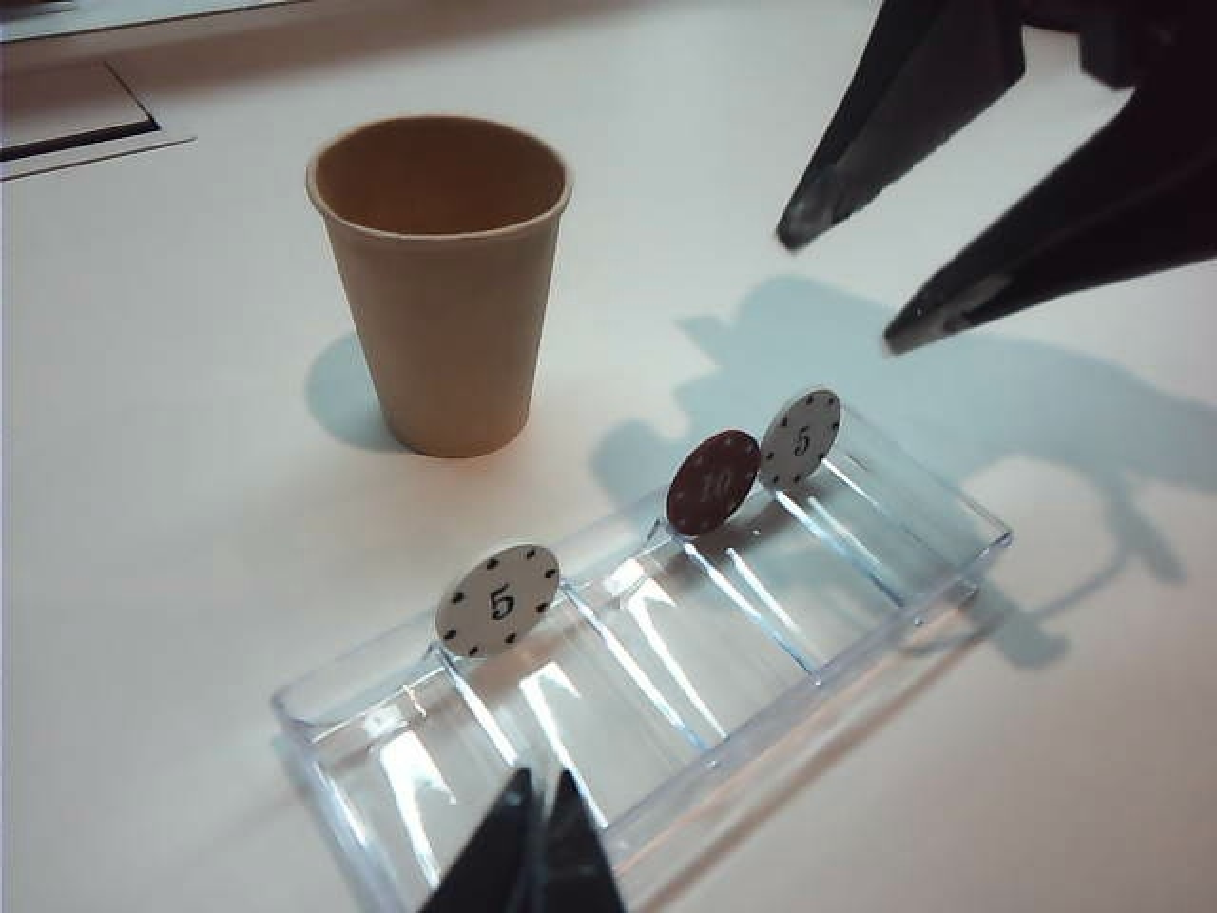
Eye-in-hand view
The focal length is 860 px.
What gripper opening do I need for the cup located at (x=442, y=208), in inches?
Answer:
2.5
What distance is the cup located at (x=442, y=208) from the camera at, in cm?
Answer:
28.7
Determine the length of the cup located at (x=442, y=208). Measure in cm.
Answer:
10.4
